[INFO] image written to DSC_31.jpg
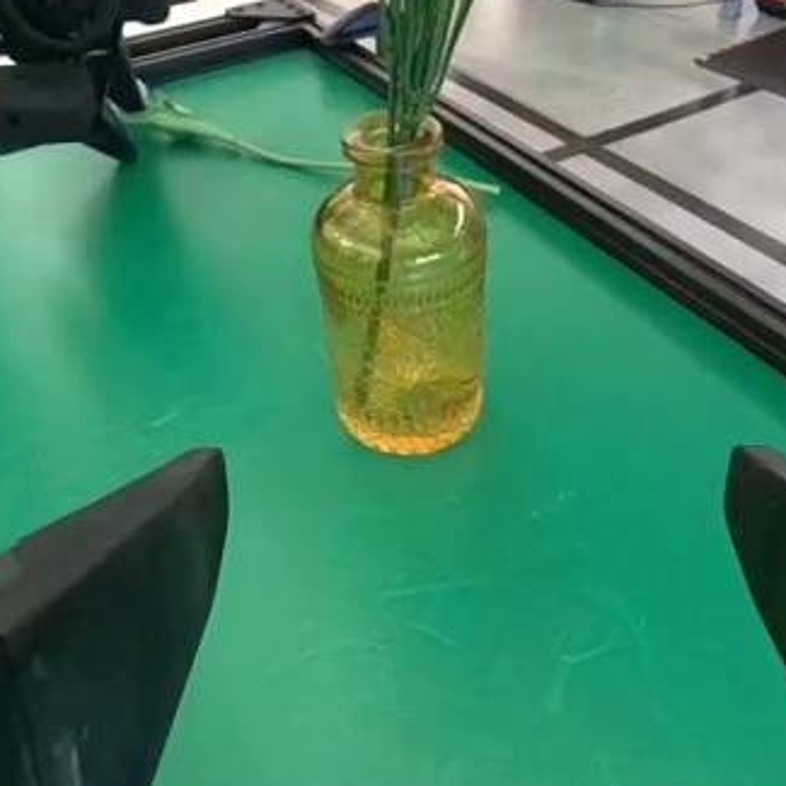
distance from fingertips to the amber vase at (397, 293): 15.9 cm
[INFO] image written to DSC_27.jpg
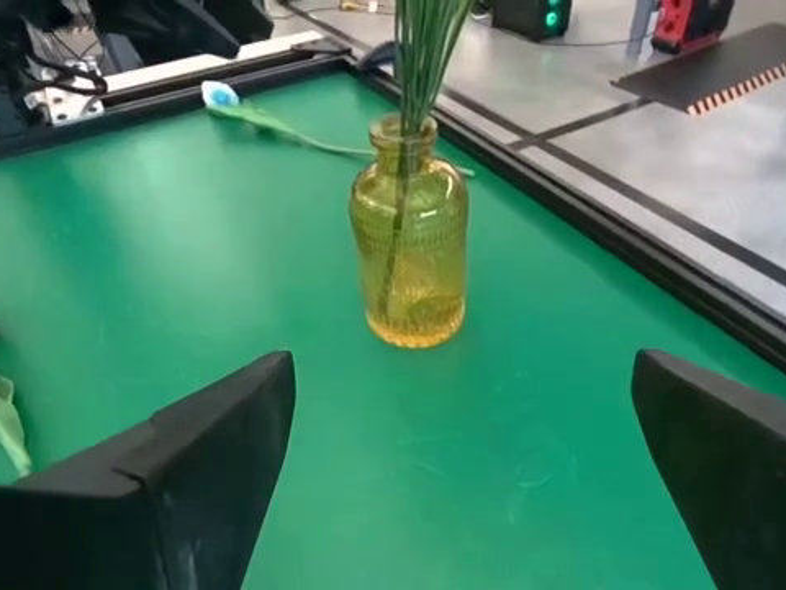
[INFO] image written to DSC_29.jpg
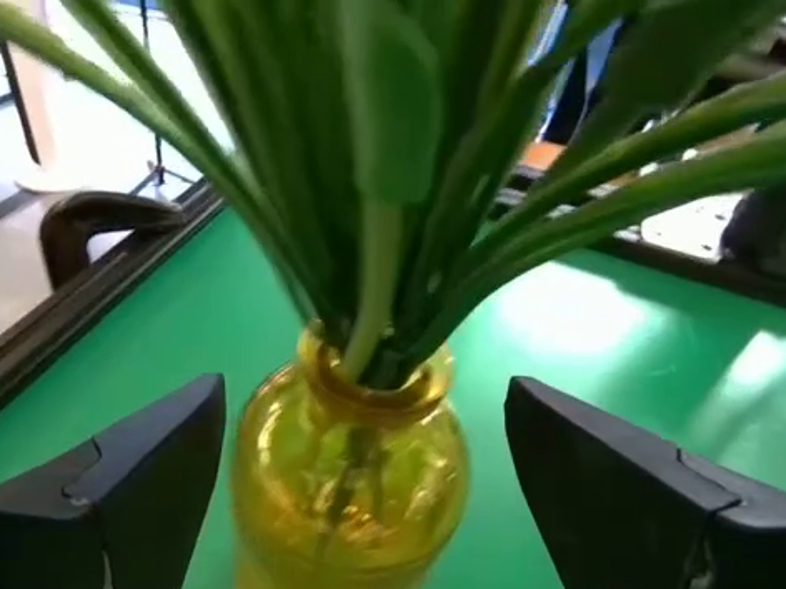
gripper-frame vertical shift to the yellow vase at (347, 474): 0.9 cm down
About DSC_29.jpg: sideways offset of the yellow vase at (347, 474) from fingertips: 0.5 cm left
